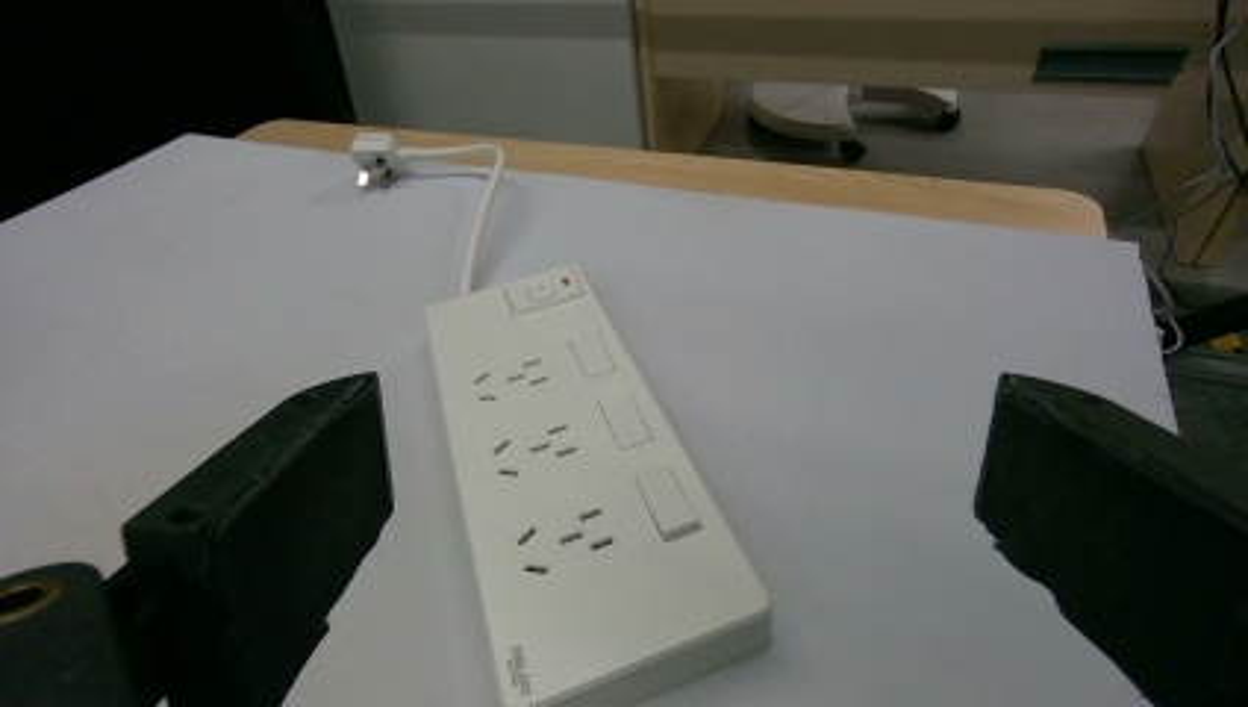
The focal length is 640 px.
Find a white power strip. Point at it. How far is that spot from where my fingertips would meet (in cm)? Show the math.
Where the fingertips would meet: pixel (673, 390), depth ≈ 11.2 cm
White power strip: pixel (625, 605), depth ≈ 19.9 cm
Ahead = object depth - fingertip depth = 19.9 - 11.2 = 8.7 cm
Right of the fingertips ≈ -0.8 cm
Down from the fingertips ≈ 7.2 cm
Distance = √(ahead² + right² + down²) = √(8.7² + (-0.8)² + 7.2²) = 11.3 cm
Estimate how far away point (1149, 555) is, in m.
0.07
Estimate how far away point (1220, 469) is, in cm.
6.5
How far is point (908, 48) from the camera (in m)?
1.24
